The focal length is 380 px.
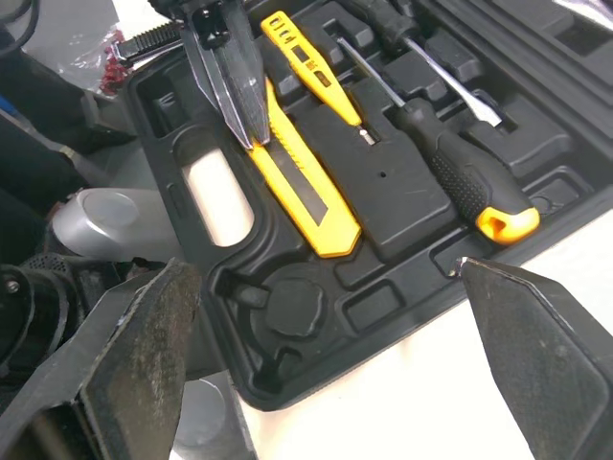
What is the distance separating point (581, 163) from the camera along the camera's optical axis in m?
0.16

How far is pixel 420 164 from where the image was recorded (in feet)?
0.58

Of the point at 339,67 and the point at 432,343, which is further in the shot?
the point at 339,67

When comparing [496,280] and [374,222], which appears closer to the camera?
[496,280]

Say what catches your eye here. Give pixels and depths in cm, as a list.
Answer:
- tester (311, 67): 22.2 cm
- knife (306, 196): 18.9 cm

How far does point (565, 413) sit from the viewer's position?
62mm

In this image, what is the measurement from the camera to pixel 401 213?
168 millimetres

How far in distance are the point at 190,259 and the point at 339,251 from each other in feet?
0.24

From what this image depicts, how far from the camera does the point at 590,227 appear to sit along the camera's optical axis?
149 mm

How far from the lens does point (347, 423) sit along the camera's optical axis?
149 mm

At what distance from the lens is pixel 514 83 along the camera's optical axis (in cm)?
17.4

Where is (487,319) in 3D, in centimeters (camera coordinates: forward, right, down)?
(8.8, 4.3, 2.1)

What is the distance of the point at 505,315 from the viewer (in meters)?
0.08

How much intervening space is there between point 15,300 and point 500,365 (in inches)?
10.74

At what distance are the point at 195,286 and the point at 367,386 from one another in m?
0.09

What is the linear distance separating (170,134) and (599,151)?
0.21m

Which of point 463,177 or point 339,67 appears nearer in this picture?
point 463,177

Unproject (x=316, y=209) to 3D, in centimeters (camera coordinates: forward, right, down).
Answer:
(18.5, 0.6, -1.1)
